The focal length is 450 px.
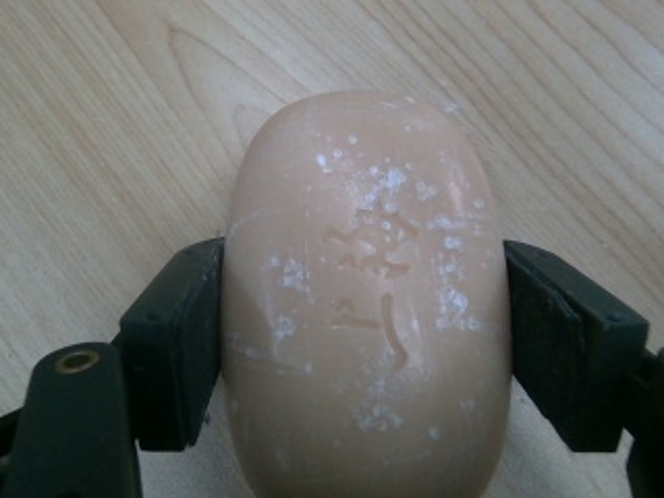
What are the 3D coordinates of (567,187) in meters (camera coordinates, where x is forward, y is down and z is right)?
(0.115, -0.016, 0.060)

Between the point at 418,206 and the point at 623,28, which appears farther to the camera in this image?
the point at 623,28

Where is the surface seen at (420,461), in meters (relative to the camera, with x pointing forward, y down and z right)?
(0.066, 0.031, 0.013)

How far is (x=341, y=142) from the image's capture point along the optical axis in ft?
0.261

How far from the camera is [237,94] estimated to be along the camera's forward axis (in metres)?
0.119

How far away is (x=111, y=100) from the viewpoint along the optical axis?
0.118 metres

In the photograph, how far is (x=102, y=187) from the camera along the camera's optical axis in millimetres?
113

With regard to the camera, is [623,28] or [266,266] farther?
[623,28]

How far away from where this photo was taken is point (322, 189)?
76 millimetres

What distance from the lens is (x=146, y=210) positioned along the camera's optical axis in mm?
112

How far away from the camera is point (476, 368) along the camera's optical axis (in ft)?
0.235

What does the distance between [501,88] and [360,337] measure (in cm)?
8.8

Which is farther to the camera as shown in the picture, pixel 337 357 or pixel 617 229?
pixel 617 229

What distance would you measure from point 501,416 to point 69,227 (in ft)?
0.345

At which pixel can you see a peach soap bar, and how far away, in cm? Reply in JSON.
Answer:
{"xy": [364, 301], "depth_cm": 7.0}

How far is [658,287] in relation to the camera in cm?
11.0

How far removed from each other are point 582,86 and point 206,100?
0.101 metres
